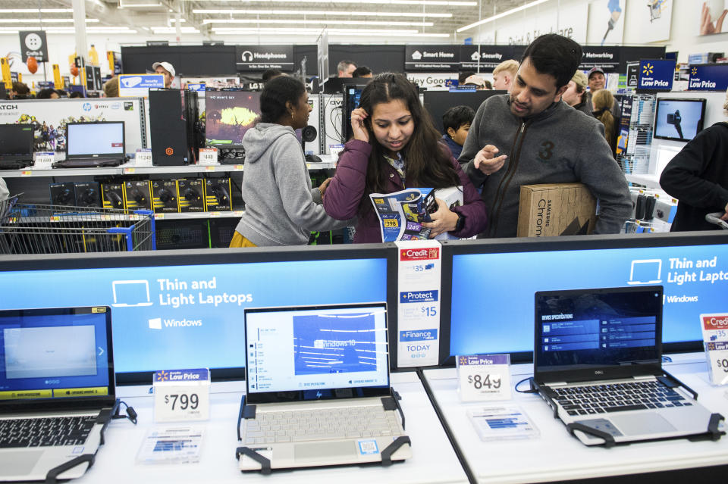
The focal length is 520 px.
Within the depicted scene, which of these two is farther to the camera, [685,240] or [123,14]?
[123,14]

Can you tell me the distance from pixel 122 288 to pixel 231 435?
46 centimetres

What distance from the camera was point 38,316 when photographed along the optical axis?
3.81ft

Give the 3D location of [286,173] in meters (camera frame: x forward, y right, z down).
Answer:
(2.10, -0.31, -0.27)

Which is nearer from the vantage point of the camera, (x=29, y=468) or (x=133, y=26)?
(x=29, y=468)

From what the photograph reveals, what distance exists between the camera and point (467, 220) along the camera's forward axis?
5.60ft

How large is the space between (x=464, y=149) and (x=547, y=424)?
1.12 metres

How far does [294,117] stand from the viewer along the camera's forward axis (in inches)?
91.4

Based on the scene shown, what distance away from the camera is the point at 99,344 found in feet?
3.91

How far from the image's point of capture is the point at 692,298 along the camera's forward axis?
4.98 feet

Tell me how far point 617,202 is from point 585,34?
14788mm

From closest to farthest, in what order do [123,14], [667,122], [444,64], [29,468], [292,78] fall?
[29,468] < [292,78] < [667,122] < [444,64] < [123,14]

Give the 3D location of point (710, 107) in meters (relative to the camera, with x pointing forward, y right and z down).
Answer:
(3.99, 2.64, -1.02)

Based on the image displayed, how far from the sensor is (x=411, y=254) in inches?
53.0

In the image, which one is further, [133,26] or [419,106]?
[133,26]

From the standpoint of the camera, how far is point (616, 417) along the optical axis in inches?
46.5

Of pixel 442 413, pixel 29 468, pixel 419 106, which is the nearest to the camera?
pixel 29 468

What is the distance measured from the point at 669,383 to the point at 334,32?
22.5 m

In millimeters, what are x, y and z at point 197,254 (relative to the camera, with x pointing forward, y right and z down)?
(1307, -416, 32)

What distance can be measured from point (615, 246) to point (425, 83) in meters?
8.47

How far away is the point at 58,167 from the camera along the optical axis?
439 centimetres

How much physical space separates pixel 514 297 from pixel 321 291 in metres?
0.53

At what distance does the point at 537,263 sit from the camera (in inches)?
55.4
